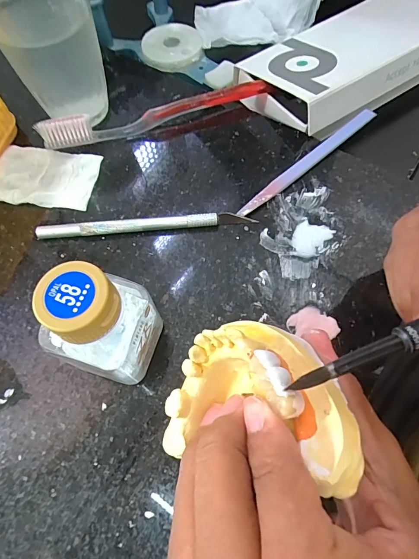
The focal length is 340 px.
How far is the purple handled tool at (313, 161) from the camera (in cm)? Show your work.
Opposite edges: (239, 215), (373, 111)
Actual span across the view ≈ 11.9 cm
Span in pixels = √((373 - 239)² + (215 - 111)²) = 170 px
Distance from the camera = focal length × actual span / span in pixels = 340 × 11.9 / 170 = 23.8 cm
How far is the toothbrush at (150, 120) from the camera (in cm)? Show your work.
Opposite edges: (36, 132), (271, 89)
Actual span across the view ≈ 17.7 cm
Span in pixels = √((271 - 36)² + (132 - 89)²) = 239 px
Distance from the camera = focal length × actual span / span in pixels = 340 × 17.7 / 239 = 25.2 cm
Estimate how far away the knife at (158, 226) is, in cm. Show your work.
Opposite edges: (34, 233), (247, 217)
Actual span across the view ≈ 13.8 cm
Span in pixels = √((247 - 34)² + (233 - 217)²) = 214 px
Distance from the camera = focal length × actual span / span in pixels = 340 × 13.8 / 214 = 21.9 cm
